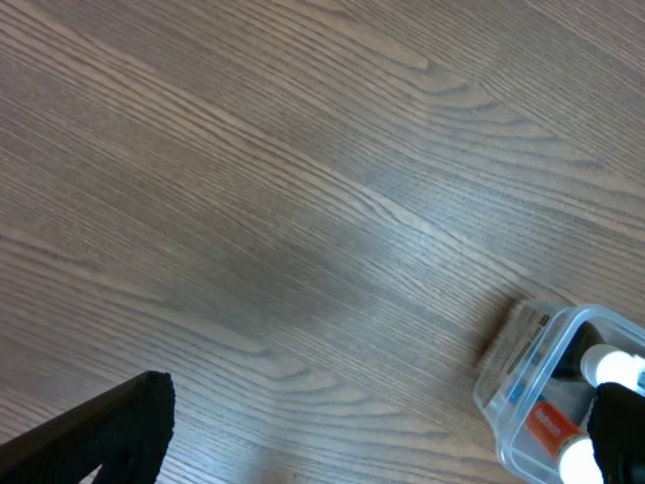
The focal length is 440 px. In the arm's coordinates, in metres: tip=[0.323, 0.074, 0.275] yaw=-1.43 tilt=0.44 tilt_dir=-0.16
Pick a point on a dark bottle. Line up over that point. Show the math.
Dark bottle: at (586, 338)
Going straight down, the gripper lands at: (335, 269)
Error right in the image ≈ 0.184 m
Error up in the image ≈ -0.044 m
Image right, in the arm's axes = (cos(yaw), sin(yaw)) = (cos(-1.43), sin(-1.43)) = (0.140, -0.990)
Image up, in the arm's axes = (-sin(yaw), cos(yaw)) = (0.990, 0.140)
Move = error right × image right + error up × image up = 0.184 × (0.140, -0.990) + (-0.044) × (0.990, 0.140) = (-0.018, -0.188) m
Goal = tip + move = (0.323, 0.074) + (-0.018, -0.188) = (0.305, -0.114) m
Length of the move = √((-0.018)² + (-0.188)²) = 0.189 m
Lined up already (within 0.02 m)? 0.189 ≥ 0.02, so no
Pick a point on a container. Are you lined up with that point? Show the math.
Container: at (520, 358)
Going straight down, the gripper lands at: (335, 269)
Error right in the image ≈ 0.142 m
Error up in the image ≈ -0.065 m
Image right, in the arm's axes = (cos(yaw), sin(yaw)) = (cos(-1.43), sin(-1.43)) = (0.140, -0.990)
Image up, in the arm's axes = (-sin(yaw), cos(yaw)) = (0.990, 0.140)
Move = error right × image right + error up × image up = 0.142 × (0.140, -0.990) + (-0.065) × (0.990, 0.140) = (-0.044, -0.150) m
Goal = tip + move = (0.323, 0.074) + (-0.044, -0.150) = (0.279, -0.076) m
Length of the move = √((-0.044)² + (-0.150)²) = 0.156 m
Lined up (within 0.02 m)? 0.156 ≥ 0.02, so no
